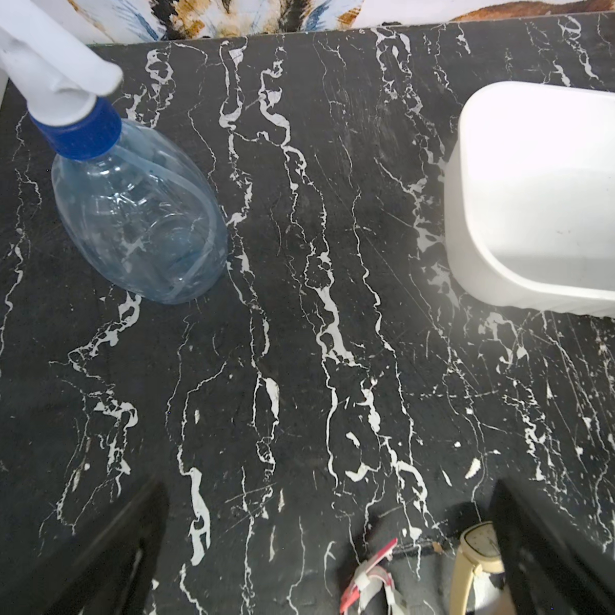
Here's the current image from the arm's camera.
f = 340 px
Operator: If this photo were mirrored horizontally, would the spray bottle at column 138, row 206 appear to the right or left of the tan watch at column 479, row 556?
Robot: Right
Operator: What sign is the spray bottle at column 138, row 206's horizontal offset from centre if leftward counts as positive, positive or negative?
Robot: Positive
